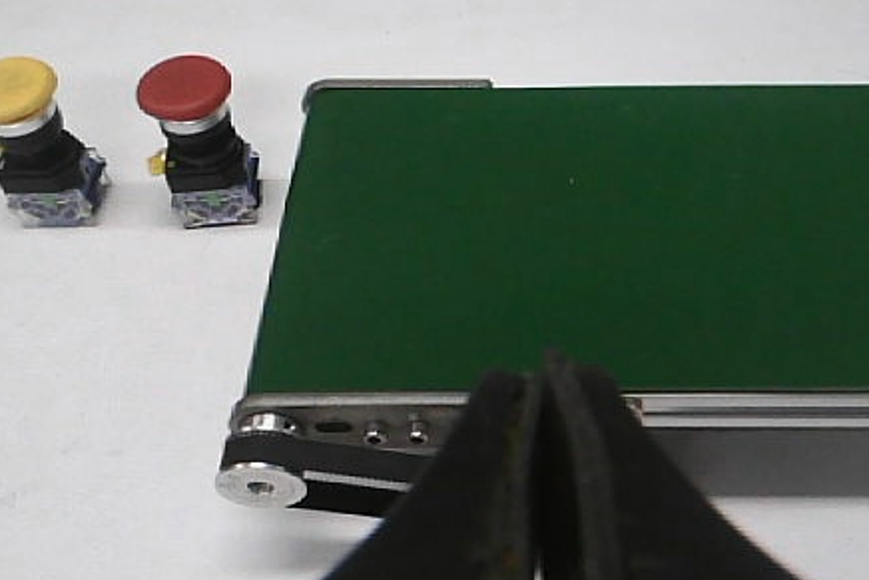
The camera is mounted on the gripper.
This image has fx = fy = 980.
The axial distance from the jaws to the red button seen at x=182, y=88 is 0.303 m.
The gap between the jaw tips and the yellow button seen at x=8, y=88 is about 0.370 m.
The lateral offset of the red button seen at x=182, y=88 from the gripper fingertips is 0.141 m left.
